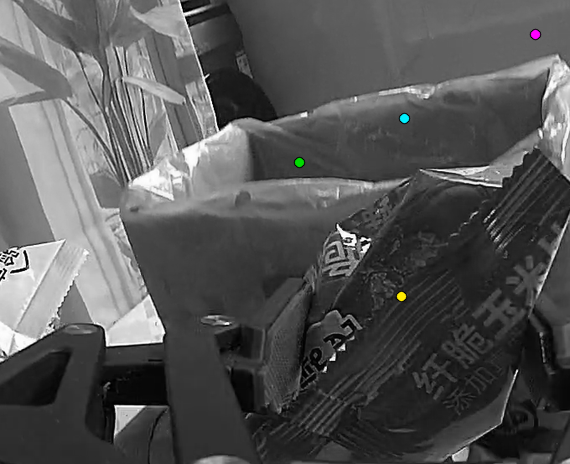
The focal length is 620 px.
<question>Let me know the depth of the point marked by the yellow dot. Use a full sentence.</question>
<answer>The estimated depth of the point marked by the yellow dot from the camera is 4.7 inches.</answer>
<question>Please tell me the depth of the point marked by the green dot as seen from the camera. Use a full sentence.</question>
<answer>Seen from the camera, the point marked by the green dot lies at a depth of 21.7 inches.</answer>
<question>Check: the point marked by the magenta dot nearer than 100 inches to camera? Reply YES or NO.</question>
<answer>YES</answer>
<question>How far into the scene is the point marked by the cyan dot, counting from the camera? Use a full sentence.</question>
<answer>The z-distance from the camera to the point marked by the cyan dot is 19.6 inches.</answer>
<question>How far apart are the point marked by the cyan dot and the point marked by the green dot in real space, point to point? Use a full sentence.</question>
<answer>As the crow flies, the point marked by the cyan dot to the point marked by the green dot is 4.1 inches.</answer>
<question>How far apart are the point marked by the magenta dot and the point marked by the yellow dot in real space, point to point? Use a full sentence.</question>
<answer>Between the point marked by the magenta dot and the point marked by the yellow dot, the distance is 57.4 inches.</answer>
